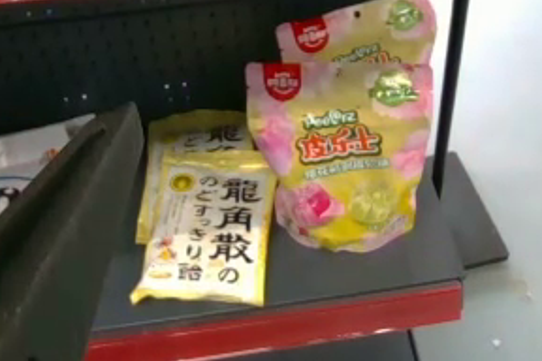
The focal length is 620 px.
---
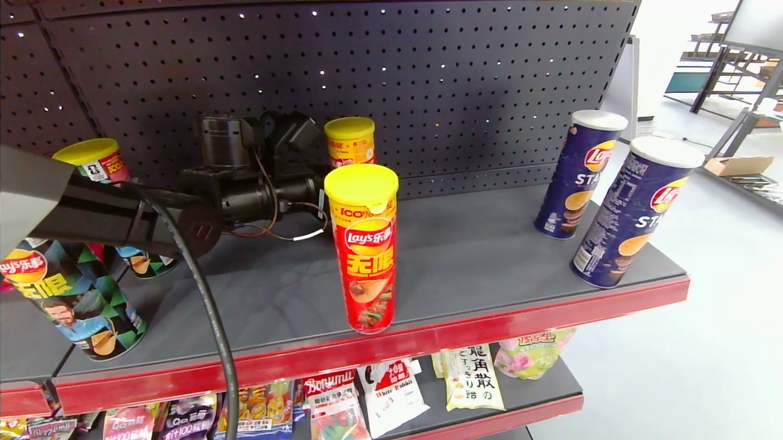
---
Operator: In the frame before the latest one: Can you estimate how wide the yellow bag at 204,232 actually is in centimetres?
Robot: 11.8 cm
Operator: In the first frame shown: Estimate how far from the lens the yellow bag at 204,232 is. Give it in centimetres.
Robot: 65.2 cm
